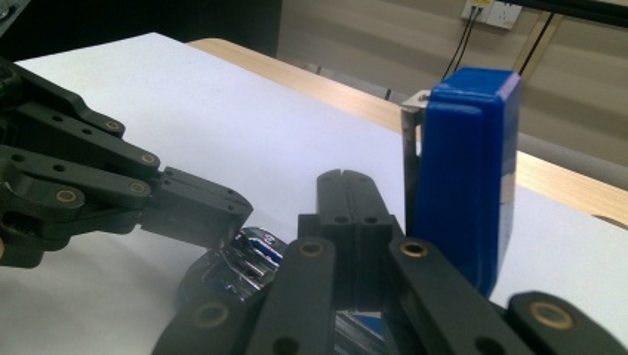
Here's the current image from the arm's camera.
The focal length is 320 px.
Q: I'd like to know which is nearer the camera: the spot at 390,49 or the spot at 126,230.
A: the spot at 126,230
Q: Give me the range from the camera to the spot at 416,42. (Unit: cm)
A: 123.5cm
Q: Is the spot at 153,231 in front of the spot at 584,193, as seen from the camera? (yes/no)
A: yes
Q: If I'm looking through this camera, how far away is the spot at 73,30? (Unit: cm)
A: 64.5cm
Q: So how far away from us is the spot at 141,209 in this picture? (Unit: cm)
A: 11.6cm
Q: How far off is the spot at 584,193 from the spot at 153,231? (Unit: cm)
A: 35.5cm
